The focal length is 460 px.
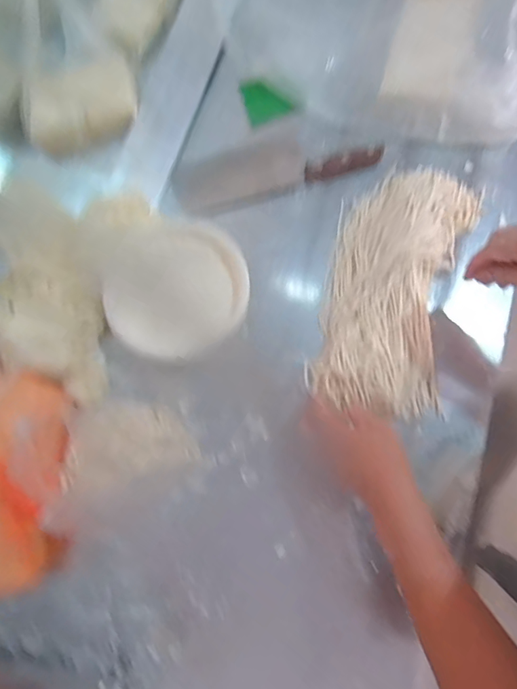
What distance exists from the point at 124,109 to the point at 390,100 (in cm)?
42.1

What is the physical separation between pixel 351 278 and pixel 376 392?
6.70 inches

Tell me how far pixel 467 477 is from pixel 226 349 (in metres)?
0.356

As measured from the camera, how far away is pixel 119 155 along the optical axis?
0.793m

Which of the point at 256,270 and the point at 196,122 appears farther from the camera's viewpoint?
the point at 196,122

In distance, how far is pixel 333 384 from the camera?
23.17 inches

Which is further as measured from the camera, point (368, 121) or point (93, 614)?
point (368, 121)

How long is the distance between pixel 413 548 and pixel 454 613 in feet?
0.188

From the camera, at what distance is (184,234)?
64.8cm

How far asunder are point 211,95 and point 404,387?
548 millimetres

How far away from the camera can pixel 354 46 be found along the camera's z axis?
2.355 ft

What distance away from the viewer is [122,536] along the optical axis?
23.00 inches

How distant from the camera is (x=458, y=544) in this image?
57.2 cm

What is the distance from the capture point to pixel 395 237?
2.046ft

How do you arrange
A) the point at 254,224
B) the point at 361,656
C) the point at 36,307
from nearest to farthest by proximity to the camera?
the point at 361,656 → the point at 36,307 → the point at 254,224

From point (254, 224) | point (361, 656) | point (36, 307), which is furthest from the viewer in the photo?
point (254, 224)

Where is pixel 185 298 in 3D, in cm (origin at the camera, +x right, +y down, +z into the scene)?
(-10.1, -6.4, 63.7)

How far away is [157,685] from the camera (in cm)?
55.8

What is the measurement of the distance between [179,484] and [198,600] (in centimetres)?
14.4

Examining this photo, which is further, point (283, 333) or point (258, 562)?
point (283, 333)

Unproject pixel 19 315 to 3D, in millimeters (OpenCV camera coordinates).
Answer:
(-326, -40, 625)

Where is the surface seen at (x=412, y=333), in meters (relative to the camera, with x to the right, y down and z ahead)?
(0.207, -0.014, 0.616)

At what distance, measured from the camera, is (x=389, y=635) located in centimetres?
55.6
